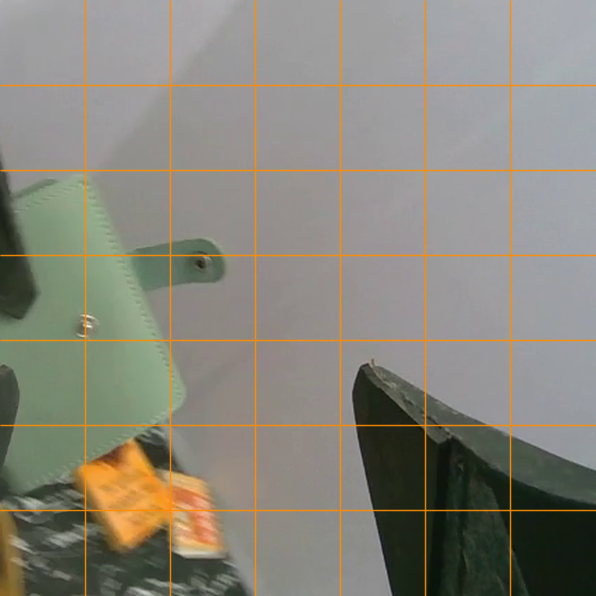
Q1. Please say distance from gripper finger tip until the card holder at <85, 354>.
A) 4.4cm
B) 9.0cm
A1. B) 9.0cm

